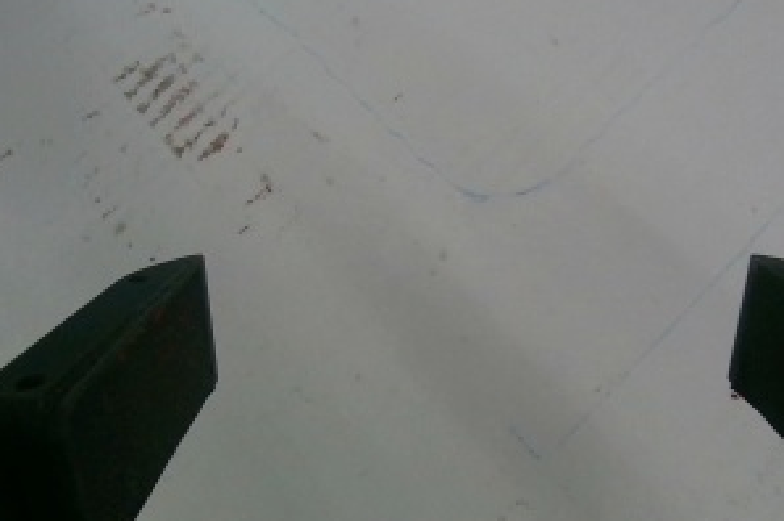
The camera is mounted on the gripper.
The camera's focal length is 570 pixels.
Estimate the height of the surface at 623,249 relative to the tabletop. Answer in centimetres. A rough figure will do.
0 centimeters

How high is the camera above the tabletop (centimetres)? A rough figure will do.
22 centimeters

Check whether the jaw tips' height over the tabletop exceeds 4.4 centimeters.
yes

